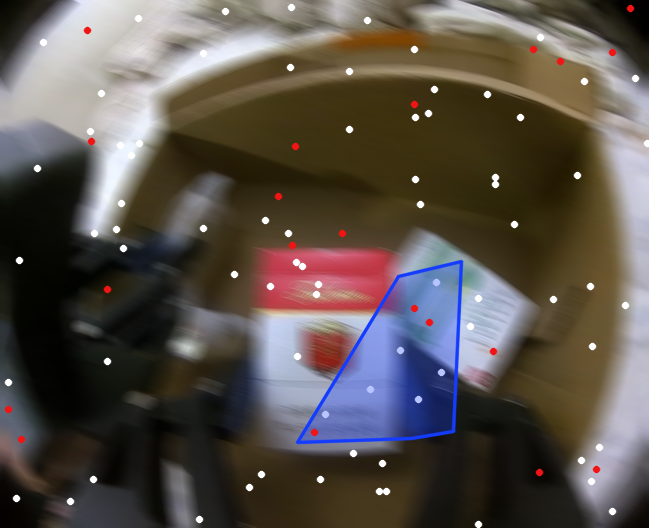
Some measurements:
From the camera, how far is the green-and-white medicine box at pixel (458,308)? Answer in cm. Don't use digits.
thirteen centimetres

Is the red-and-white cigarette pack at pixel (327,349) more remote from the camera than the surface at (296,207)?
no

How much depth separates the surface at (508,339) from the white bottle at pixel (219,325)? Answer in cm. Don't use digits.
three centimetres

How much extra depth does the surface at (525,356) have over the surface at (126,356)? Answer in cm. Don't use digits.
three centimetres

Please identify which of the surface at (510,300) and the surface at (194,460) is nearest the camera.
the surface at (194,460)

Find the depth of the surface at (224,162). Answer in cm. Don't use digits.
eighteen centimetres

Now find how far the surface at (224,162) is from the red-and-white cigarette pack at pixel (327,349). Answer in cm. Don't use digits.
sixteen centimetres

